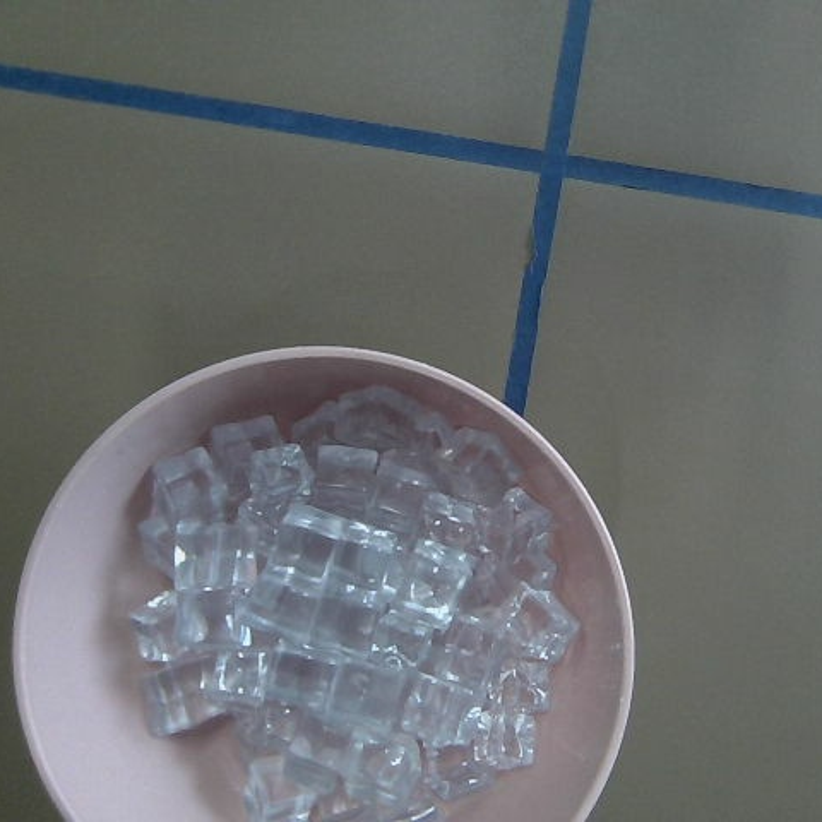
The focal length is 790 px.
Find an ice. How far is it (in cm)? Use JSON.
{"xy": [154, 620], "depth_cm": 29.9}
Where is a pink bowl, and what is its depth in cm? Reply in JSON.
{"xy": [100, 762], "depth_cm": 27.7}
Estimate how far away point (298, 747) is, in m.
0.300
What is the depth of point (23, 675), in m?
0.255
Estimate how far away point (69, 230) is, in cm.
34.8
